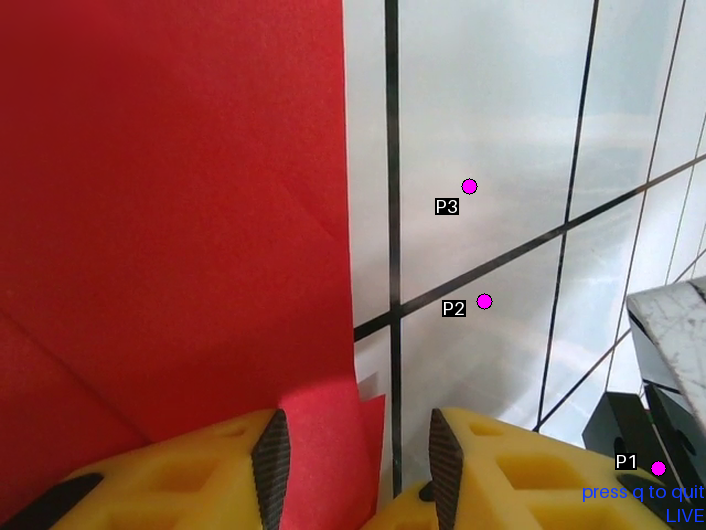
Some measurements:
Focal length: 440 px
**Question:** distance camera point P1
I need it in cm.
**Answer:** ~10.7 cm.

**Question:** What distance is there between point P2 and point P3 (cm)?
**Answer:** ~4.2 cm.

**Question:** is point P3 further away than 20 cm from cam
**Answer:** No.

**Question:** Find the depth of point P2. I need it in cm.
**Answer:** ~14.3 cm.

